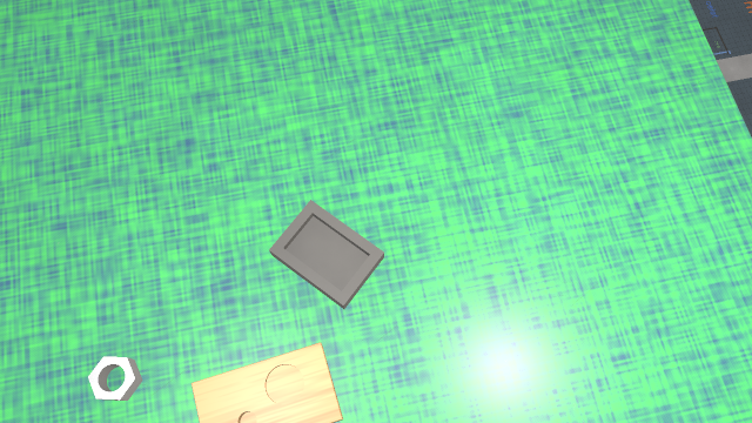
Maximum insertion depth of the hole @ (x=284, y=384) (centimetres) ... 0.4
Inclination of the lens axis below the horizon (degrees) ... 70
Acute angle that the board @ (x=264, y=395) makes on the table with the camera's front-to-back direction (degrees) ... 71
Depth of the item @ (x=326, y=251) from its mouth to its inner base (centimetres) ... 0.8
